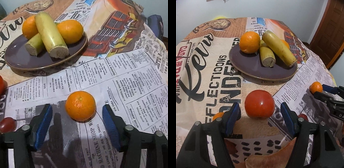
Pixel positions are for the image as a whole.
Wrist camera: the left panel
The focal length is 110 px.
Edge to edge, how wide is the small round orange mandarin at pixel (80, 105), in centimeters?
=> 3.6cm
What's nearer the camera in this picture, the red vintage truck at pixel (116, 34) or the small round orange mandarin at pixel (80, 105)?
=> the small round orange mandarin
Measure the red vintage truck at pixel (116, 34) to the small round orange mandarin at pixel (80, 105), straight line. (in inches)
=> 7.8in
